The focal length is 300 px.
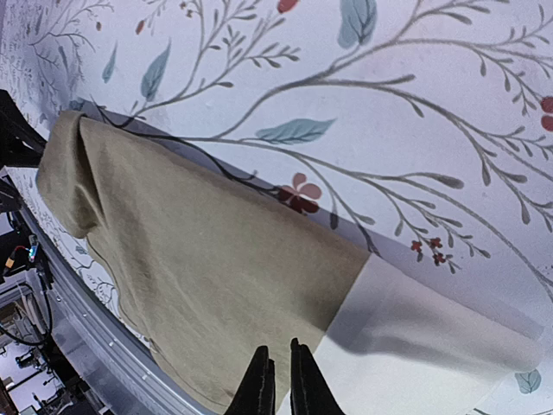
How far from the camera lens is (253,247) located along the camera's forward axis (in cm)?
11.1

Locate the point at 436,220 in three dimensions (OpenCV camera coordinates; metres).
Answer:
(0.049, 0.004, 0.083)

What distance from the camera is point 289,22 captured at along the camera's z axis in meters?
0.088

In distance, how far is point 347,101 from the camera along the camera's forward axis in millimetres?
87

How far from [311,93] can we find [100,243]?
0.188m

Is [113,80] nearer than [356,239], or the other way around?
[356,239]

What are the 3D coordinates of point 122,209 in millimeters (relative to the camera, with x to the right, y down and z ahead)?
(-85, 2, 146)

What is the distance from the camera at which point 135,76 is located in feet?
0.440

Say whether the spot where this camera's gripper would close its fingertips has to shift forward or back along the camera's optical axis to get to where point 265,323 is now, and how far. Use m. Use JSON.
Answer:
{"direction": "forward", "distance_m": 0.028}

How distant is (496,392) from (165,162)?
0.175 metres

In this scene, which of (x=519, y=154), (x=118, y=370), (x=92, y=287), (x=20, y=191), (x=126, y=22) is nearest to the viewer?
(x=519, y=154)

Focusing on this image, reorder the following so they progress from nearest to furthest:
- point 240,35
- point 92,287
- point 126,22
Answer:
point 240,35
point 126,22
point 92,287

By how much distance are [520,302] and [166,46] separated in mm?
178

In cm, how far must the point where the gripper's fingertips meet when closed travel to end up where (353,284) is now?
3.6

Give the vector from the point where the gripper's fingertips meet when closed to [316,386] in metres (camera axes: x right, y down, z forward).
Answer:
(0.009, -0.006, -0.027)

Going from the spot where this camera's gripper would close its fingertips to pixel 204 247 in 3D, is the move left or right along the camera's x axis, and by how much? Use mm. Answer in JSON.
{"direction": "left", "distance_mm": 34}

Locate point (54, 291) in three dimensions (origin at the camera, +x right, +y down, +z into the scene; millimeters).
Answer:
(-389, 149, 395)

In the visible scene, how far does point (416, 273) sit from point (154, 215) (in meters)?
0.119

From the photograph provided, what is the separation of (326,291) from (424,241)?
0.038 meters

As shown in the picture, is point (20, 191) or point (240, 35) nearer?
point (240, 35)

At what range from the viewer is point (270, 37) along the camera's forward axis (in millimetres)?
93

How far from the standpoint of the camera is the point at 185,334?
159mm

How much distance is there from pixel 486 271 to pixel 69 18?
30.4 centimetres

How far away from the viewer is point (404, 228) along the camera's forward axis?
3.50 inches

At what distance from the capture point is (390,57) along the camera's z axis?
0.076 metres

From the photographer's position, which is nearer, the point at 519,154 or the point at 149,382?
the point at 519,154

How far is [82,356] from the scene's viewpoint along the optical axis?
1.497 ft
